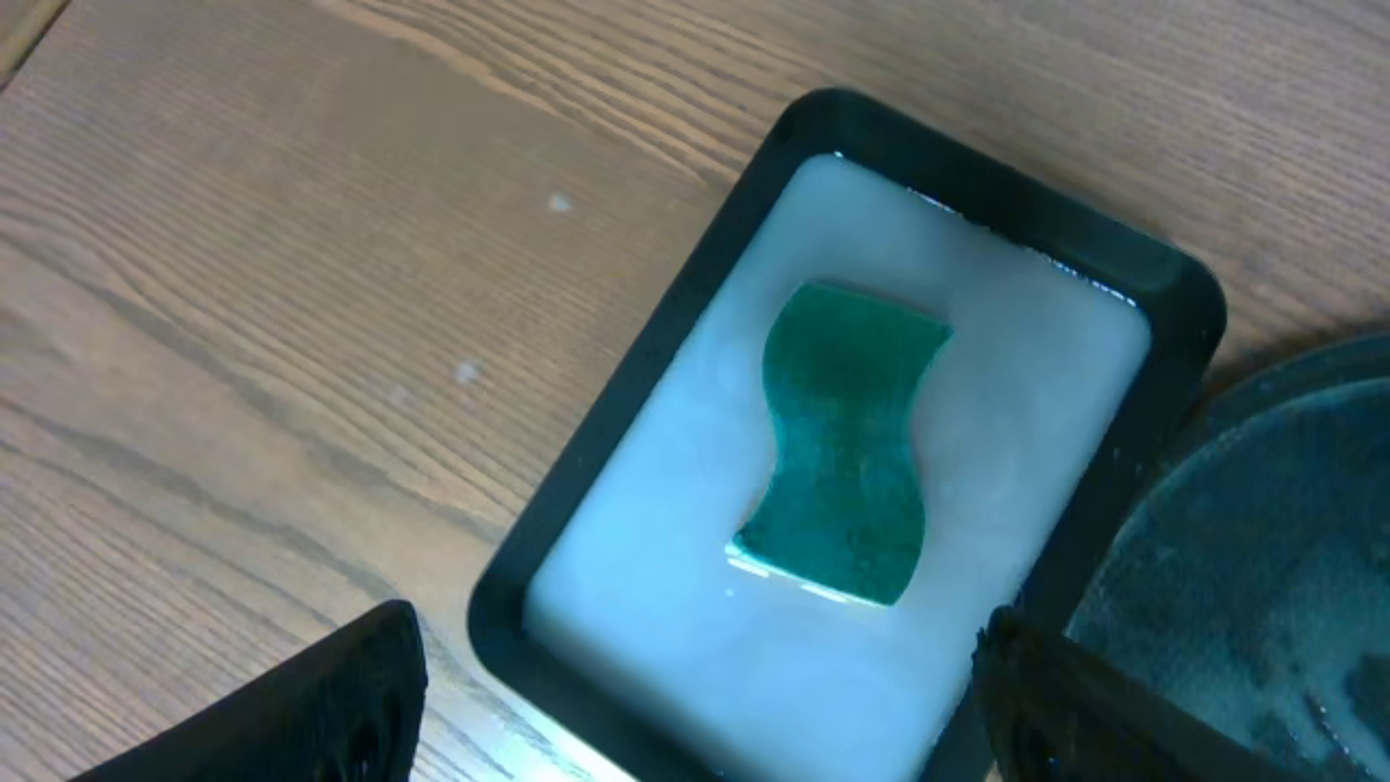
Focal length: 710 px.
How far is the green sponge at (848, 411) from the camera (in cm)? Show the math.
Actual size ≈ 11.1 cm
Opposite edges: (820, 584), (868, 297)
Size in the image = √((868 − 820)² + (584 − 297)²) = 291 px
Distance from the camera = focal length × actual size / size in the image = 710 × 11.1 / 291 = 27.1 cm
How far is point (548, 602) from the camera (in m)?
0.293
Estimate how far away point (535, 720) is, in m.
0.289
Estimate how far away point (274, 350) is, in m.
0.334
